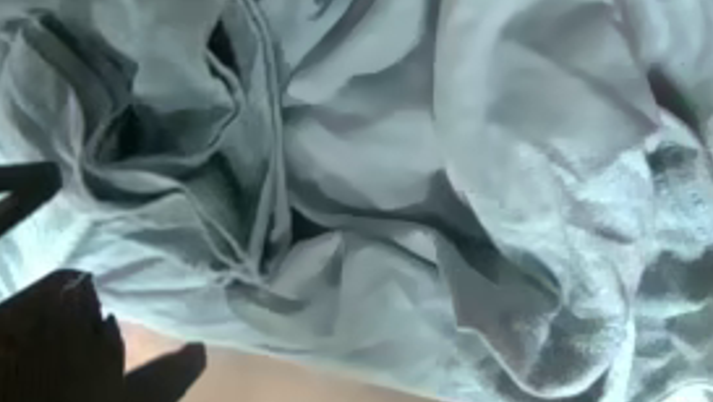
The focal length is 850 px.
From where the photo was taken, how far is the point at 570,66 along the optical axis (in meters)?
0.22

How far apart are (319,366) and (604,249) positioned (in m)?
0.19

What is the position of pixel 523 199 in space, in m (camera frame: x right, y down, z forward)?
(0.047, -0.001, 0.236)

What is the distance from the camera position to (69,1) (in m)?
0.37

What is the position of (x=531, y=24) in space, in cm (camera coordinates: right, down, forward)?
(4.8, -4.8, 22.6)

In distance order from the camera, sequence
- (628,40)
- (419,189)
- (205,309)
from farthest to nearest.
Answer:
(205,309) → (419,189) → (628,40)

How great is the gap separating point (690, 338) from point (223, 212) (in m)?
0.18

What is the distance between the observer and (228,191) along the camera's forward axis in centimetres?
34.9

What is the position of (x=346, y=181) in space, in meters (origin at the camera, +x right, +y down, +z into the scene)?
(-0.003, -0.007, 0.296)

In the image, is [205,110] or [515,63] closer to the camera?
[515,63]

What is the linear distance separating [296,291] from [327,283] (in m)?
0.02

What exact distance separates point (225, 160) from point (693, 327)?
0.19 meters

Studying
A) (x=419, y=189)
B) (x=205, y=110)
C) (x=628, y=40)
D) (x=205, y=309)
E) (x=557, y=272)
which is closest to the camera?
(x=628, y=40)

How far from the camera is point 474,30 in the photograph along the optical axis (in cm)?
23.0

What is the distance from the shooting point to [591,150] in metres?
0.22

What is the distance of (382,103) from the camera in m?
0.27

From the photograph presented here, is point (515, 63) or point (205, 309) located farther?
point (205, 309)

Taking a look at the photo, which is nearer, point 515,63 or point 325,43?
point 515,63

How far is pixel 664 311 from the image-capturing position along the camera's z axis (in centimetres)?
25.6

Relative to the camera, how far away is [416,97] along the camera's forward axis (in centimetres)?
26.0

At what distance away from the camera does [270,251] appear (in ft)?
1.09

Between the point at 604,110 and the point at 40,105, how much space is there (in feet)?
0.86

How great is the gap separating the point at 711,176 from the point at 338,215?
128 mm
